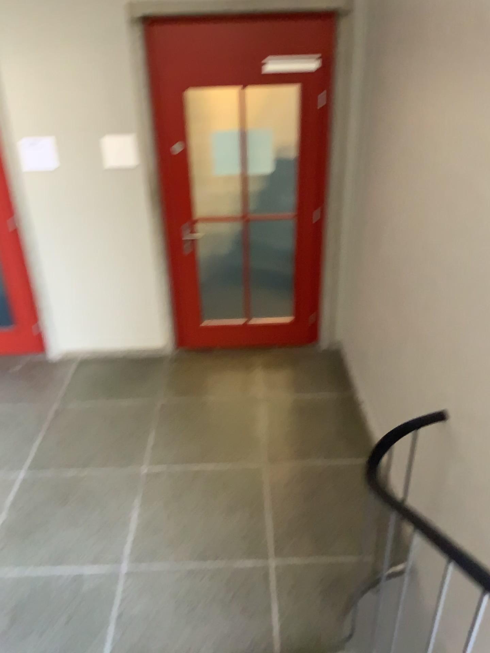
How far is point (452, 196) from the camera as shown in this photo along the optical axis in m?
2.01

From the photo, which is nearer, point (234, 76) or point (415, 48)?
point (415, 48)

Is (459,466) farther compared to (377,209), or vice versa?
(377,209)

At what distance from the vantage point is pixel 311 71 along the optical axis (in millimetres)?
3510

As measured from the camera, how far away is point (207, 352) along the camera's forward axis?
14.6ft

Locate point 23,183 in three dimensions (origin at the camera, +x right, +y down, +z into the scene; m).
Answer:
(-1.55, -0.98, 3.76)

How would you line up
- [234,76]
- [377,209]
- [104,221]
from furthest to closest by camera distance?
[104,221]
[234,76]
[377,209]

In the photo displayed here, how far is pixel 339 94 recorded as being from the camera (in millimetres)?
3551

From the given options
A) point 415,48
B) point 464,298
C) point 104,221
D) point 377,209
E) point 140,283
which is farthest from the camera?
point 140,283

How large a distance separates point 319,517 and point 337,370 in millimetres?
1485

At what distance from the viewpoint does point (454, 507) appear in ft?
6.84

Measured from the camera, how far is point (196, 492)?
309 centimetres

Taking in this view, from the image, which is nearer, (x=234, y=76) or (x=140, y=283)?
(x=234, y=76)

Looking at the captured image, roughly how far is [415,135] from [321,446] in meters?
1.91

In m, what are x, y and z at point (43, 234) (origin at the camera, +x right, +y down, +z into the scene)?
(-1.47, -0.65, 3.92)

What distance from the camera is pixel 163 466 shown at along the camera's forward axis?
3275mm

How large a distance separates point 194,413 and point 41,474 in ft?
3.41

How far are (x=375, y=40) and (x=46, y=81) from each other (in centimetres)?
203

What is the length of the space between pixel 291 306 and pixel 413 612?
2.38 meters

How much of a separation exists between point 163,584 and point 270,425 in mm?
1291

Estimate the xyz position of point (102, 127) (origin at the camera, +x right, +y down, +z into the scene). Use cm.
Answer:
(-95, -130, 359)

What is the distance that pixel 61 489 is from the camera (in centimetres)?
313

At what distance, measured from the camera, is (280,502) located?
3000mm
